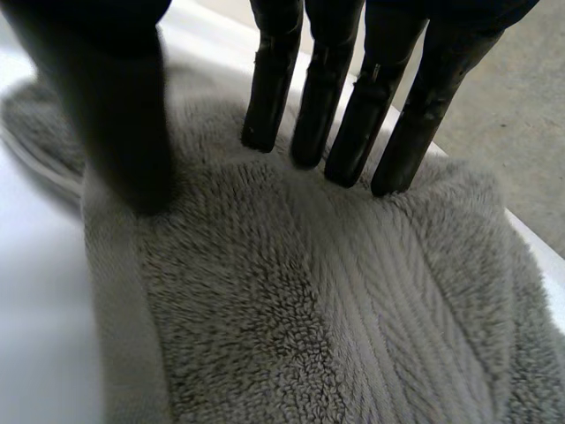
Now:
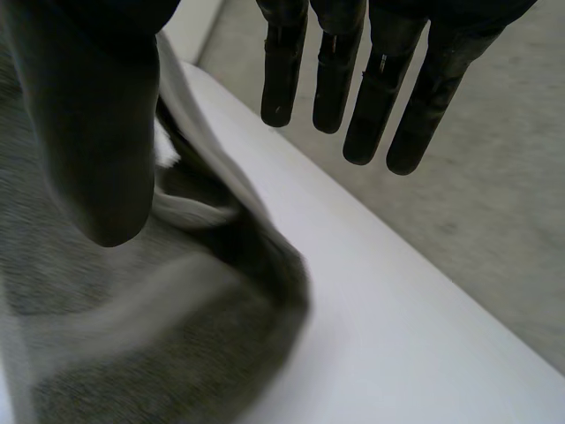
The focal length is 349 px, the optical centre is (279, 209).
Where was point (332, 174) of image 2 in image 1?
[537, 230]
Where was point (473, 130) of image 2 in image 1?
out of view
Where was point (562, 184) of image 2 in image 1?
out of view
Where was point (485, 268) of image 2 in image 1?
out of view
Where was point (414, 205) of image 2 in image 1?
out of view
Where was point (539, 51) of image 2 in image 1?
out of view
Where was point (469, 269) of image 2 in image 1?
out of view
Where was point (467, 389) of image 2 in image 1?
out of view
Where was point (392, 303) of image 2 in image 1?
out of view
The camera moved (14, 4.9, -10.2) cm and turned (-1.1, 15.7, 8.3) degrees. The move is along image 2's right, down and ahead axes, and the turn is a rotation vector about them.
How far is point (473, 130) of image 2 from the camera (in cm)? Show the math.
Same point in image 1: out of view, so can't triangulate
Depth: about 60.5 cm
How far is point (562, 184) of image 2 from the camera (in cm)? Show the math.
Same point in image 1: out of view, so can't triangulate
Depth: about 54.0 cm
